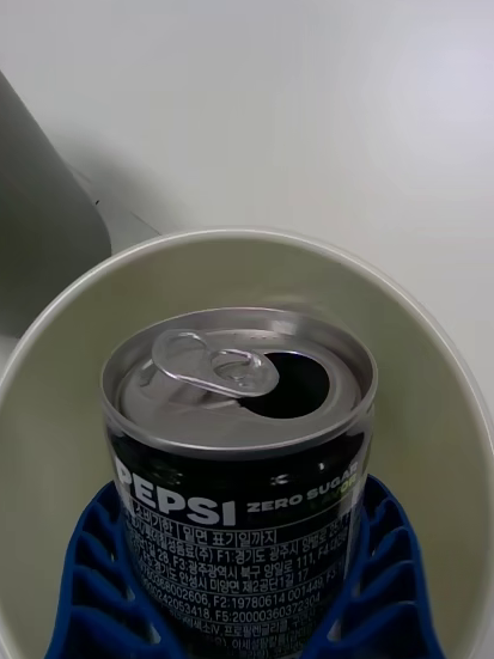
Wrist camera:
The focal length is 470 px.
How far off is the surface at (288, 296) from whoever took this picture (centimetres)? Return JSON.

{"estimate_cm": 23.0}

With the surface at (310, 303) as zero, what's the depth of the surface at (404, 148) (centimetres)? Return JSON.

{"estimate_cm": 21.7}

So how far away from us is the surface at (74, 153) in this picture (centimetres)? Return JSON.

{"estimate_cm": 49.0}

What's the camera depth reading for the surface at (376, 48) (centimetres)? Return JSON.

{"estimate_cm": 47.2}

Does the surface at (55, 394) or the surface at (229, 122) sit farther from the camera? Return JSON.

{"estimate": "surface at (229, 122)"}

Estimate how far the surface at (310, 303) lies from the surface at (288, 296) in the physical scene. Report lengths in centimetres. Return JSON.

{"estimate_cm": 1.1}

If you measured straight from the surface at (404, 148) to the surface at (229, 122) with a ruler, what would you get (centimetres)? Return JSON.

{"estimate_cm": 17.5}

